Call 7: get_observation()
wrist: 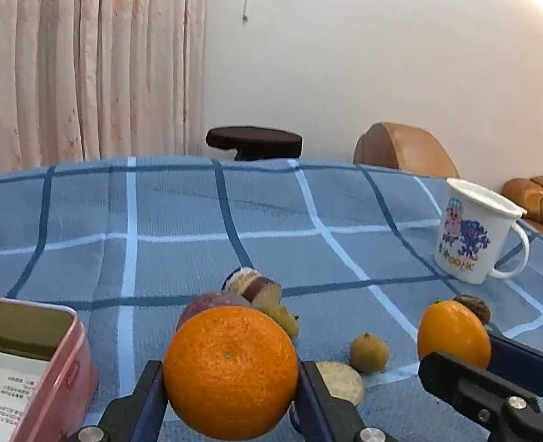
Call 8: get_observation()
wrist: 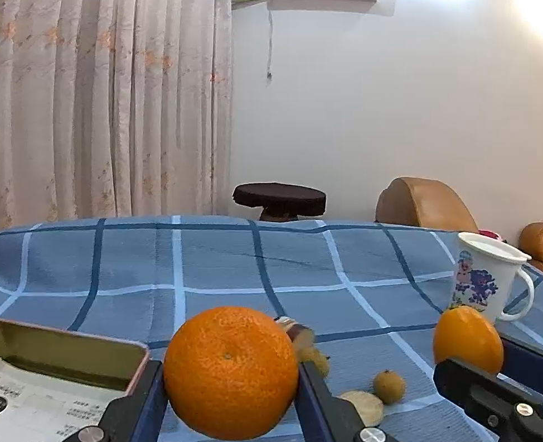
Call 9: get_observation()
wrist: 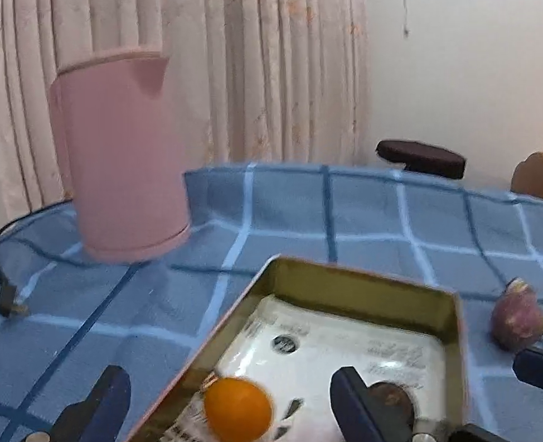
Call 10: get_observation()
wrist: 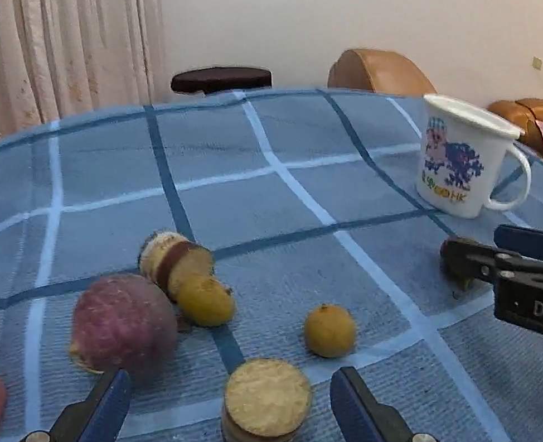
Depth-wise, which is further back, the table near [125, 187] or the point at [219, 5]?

The point at [219, 5]

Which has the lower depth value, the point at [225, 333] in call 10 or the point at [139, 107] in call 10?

The point at [225, 333] in call 10

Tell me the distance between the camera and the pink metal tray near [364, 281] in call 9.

9.9 inches

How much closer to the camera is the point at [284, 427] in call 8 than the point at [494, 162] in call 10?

2.5 inches

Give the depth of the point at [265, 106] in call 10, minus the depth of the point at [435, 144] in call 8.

-80.1 inches

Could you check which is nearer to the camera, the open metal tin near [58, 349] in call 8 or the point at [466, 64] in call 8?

The open metal tin near [58, 349] in call 8

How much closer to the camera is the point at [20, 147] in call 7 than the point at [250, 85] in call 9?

15.7 inches

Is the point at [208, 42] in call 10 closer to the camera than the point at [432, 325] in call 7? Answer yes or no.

No

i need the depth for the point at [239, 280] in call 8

15.9 inches

